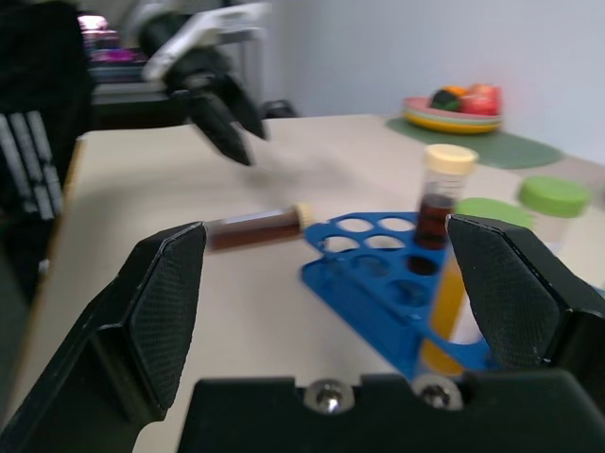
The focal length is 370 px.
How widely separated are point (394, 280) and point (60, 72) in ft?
3.068

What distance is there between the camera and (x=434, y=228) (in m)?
0.277

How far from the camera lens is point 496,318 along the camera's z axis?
0.258ft

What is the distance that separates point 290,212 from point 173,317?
286 mm

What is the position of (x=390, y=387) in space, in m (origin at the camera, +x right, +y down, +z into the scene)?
(0.013, 0.022, 0.051)

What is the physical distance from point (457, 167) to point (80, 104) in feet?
3.052

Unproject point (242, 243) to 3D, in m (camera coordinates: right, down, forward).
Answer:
(-0.053, 0.017, 0.350)

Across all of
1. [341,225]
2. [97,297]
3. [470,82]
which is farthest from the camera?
[470,82]

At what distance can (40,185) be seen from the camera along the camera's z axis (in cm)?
86.3

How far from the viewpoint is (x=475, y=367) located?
0.190 m

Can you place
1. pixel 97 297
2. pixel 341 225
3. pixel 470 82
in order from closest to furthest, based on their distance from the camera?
pixel 97 297 → pixel 341 225 → pixel 470 82

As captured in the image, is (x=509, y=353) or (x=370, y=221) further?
(x=370, y=221)

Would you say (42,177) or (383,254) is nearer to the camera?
(383,254)

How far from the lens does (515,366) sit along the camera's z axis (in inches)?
2.83

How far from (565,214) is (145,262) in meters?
0.216

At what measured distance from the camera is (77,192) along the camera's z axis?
45.7 cm

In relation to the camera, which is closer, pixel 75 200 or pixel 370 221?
pixel 370 221

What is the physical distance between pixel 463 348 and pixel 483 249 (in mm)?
139

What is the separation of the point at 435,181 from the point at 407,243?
55 mm

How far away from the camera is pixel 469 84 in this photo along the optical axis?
821mm

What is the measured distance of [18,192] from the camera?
0.849 metres

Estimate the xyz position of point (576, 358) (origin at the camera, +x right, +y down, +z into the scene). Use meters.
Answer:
(0.046, 0.022, 0.061)

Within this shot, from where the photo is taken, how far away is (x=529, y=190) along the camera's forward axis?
0.210 meters
